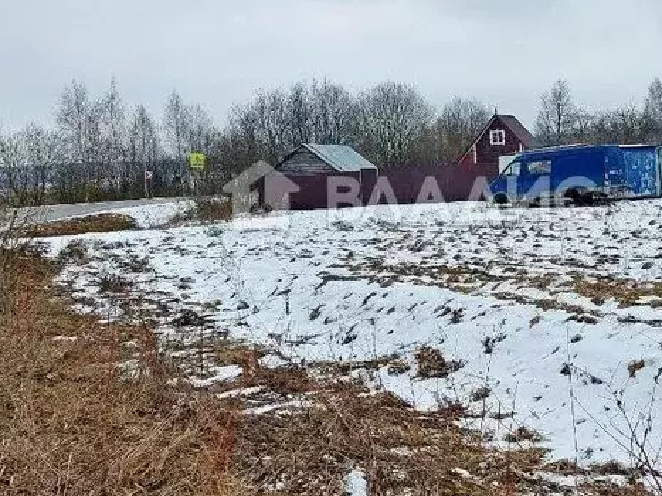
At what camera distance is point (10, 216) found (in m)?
13.3

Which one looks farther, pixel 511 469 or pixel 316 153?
pixel 316 153

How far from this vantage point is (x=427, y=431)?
562 centimetres

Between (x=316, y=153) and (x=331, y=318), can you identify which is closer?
(x=331, y=318)

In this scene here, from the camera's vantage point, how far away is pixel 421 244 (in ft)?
49.6

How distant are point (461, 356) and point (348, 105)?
70.7 meters

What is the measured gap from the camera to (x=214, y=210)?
1220 inches

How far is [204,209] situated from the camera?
31974mm

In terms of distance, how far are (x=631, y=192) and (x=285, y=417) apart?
2227 centimetres

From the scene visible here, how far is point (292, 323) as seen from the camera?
10.3 m

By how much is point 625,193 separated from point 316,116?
5317cm

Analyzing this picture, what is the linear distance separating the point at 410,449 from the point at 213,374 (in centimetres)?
293

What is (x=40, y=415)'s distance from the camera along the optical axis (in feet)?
19.6

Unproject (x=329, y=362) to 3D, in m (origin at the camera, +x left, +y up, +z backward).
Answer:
(-0.01, -1.15, -7.94)

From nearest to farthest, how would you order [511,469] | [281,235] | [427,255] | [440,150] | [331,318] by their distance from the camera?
[511,469] < [331,318] < [427,255] < [281,235] < [440,150]

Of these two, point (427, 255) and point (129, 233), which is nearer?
point (427, 255)

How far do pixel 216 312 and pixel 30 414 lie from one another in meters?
5.68

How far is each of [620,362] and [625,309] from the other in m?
1.33

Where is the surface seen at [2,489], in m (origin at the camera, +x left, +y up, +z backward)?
(1.70, -1.25, -4.32)

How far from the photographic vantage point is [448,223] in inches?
798

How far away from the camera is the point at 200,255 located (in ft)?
59.9

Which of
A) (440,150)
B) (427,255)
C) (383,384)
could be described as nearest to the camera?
(383,384)

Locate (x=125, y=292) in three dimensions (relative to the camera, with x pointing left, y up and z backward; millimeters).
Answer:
(3449, -733, -13586)
